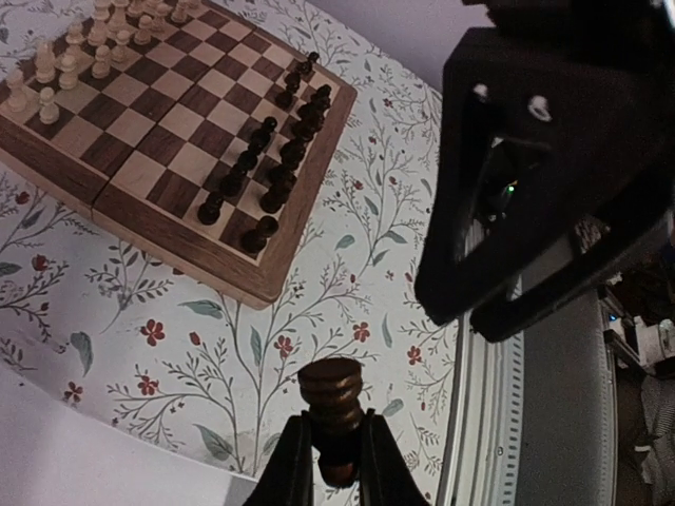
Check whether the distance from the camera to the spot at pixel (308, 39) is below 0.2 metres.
No.
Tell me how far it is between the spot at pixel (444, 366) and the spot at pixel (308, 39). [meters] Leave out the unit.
0.445
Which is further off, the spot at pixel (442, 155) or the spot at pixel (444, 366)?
spot at pixel (444, 366)
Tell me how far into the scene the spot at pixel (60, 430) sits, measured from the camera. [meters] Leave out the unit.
0.153
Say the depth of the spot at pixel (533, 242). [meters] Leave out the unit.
0.077
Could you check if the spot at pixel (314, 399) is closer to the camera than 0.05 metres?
No.
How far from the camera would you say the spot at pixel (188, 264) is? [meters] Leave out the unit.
0.226
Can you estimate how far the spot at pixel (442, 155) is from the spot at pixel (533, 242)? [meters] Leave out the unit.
0.040
